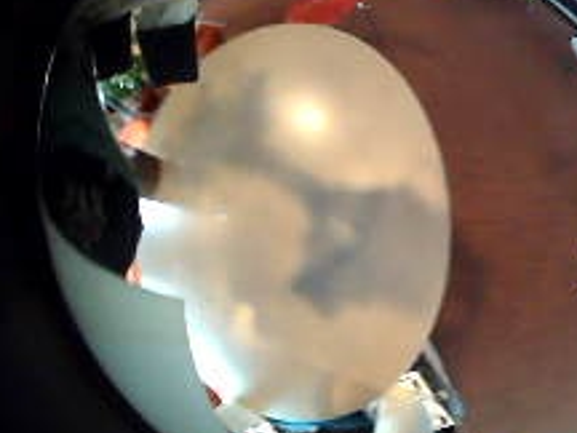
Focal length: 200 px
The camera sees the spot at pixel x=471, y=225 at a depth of 28 inches.
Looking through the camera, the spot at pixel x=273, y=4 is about 65 inches away.
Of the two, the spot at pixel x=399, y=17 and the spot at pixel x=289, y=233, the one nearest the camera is the spot at pixel x=289, y=233.
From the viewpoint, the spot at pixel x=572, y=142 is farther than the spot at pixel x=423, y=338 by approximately 2 inches.
